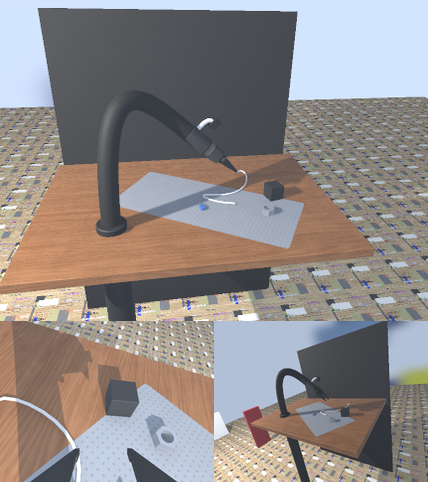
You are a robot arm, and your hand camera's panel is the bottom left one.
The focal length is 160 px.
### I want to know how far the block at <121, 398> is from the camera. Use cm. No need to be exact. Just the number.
27

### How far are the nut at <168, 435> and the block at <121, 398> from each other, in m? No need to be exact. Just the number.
0.12

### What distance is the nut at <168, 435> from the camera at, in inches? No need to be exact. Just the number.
12

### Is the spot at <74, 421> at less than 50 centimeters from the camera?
yes

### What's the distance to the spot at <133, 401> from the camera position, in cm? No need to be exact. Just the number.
27

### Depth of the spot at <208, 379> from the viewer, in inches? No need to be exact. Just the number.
18

